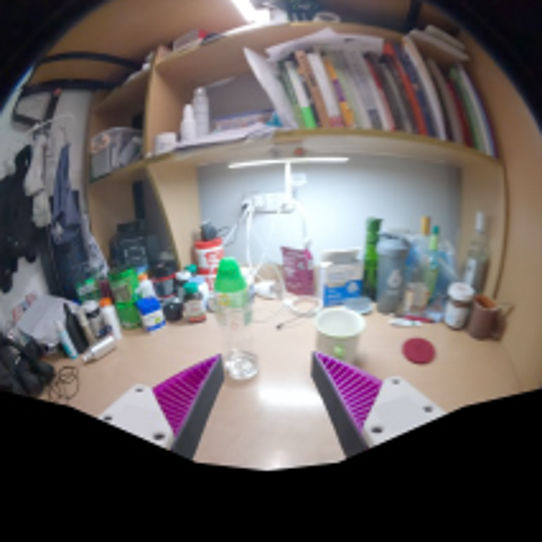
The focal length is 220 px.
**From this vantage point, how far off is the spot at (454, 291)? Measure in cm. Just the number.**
42.5

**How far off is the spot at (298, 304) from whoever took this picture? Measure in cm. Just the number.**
66.7

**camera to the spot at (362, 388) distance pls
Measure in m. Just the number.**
0.098

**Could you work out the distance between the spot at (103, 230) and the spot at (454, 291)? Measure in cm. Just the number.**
119.4

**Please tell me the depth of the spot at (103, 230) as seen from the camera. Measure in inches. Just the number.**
27.1

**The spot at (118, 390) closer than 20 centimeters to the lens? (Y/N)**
N.

